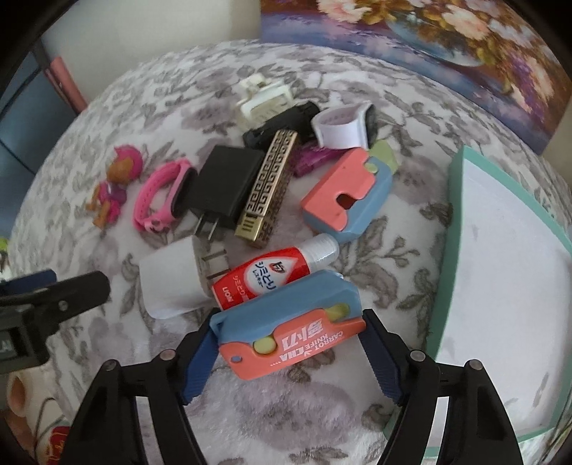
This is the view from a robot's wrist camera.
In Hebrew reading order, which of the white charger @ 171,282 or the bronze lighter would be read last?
the white charger
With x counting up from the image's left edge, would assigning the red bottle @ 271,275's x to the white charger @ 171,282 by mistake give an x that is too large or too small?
too large
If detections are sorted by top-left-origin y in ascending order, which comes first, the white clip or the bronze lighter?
the white clip
